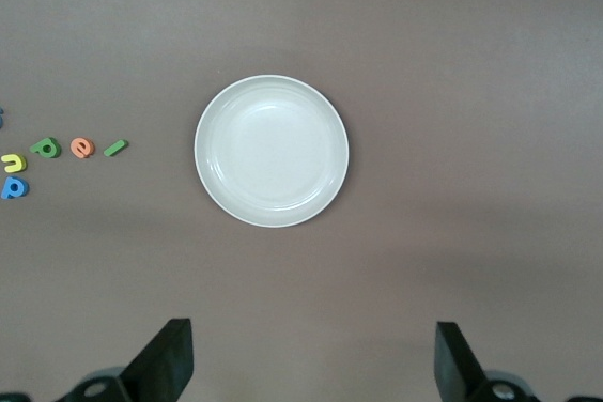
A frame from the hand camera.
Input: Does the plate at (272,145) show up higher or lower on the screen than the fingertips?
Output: Higher.
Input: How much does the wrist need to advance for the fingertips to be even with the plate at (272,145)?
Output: About 399 mm.
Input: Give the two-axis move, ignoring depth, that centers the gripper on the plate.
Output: 82 mm left and 60 mm up.
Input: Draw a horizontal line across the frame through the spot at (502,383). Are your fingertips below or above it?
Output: Above.
